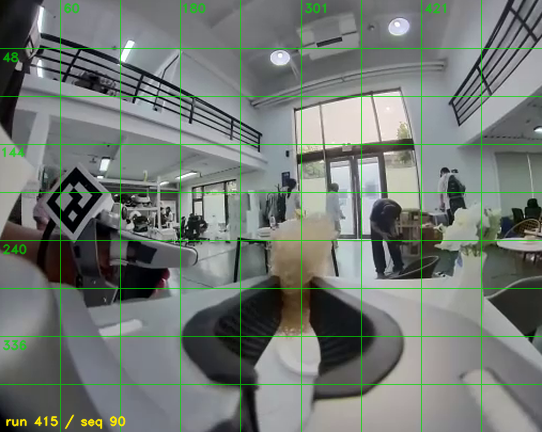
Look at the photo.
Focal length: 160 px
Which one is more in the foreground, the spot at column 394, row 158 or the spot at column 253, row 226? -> The spot at column 394, row 158 is the nearer one.
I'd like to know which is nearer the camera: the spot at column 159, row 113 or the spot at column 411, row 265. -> The closer one is the spot at column 411, row 265.
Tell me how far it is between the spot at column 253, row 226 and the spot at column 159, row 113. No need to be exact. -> About 3.9 m, straight-line.
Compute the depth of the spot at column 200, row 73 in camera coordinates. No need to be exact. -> I'd say 3.3 m.
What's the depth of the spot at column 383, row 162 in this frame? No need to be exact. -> About 3.7 m.
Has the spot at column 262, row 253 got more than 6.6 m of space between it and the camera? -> no
